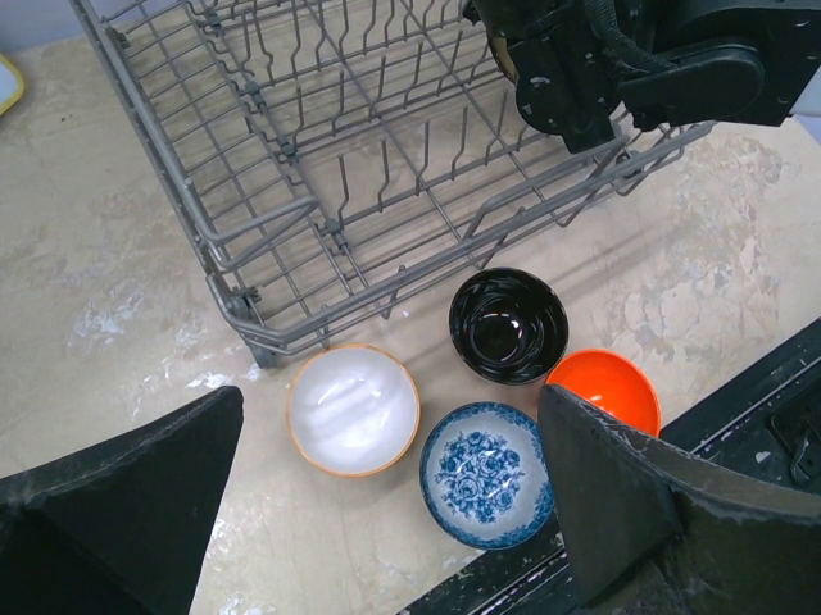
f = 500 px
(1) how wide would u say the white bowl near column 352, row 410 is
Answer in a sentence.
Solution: The breadth of the white bowl near column 352, row 410 is about 11.3 cm.
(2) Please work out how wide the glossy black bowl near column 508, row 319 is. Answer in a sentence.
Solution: A grasp on the glossy black bowl near column 508, row 319 requires a jaw opening of about 11.1 cm.
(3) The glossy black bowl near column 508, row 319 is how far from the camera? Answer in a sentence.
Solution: Seen from the camera, the glossy black bowl near column 508, row 319 lies at a depth of 50.4 cm.
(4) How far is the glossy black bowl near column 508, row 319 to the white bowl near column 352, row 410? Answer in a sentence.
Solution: Measured in 3D, the distance from the glossy black bowl near column 508, row 319 to the white bowl near column 352, row 410 is 17.9 cm.
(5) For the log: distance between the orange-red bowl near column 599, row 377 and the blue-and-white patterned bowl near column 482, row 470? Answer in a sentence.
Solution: A string stretched from the orange-red bowl near column 599, row 377 to the blue-and-white patterned bowl near column 482, row 470 would measure 14.3 cm.
